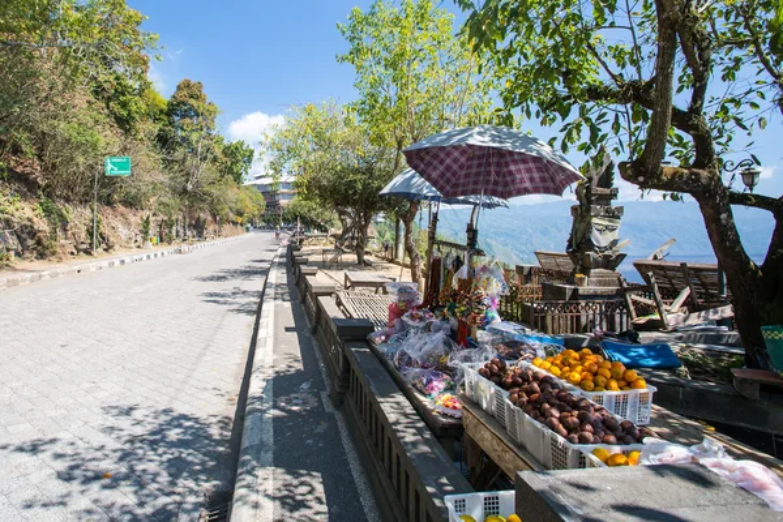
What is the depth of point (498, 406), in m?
2.691
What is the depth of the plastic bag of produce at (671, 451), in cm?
197.7
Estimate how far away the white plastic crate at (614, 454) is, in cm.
197.3
